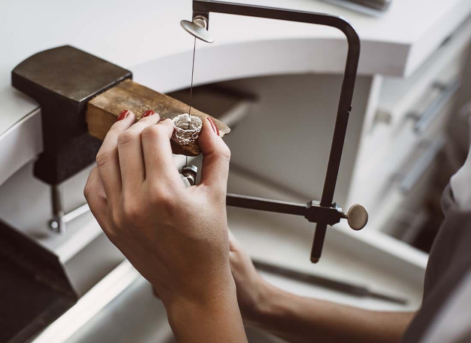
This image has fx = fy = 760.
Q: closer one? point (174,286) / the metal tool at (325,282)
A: Point (174,286)
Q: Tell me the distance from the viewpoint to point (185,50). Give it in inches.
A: About 23.3 inches
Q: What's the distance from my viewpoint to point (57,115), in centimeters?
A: About 51.7 centimeters
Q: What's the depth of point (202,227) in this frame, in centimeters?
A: About 44.4 centimeters
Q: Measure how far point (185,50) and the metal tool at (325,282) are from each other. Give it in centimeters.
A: About 27.0 centimeters
